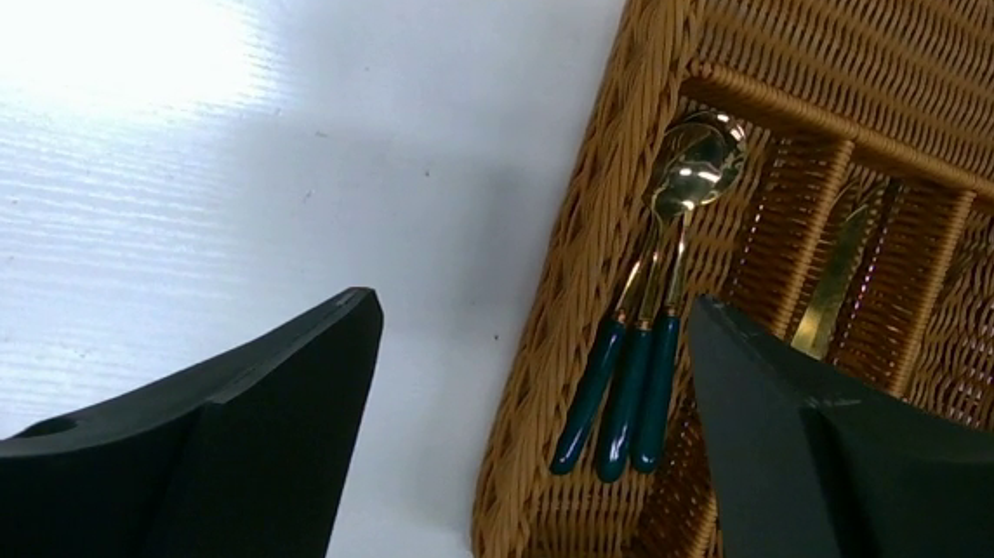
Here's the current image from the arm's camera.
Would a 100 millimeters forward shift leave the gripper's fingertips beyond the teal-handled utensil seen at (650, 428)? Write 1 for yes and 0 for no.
1
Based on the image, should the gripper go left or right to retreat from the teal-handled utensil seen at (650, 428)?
Left
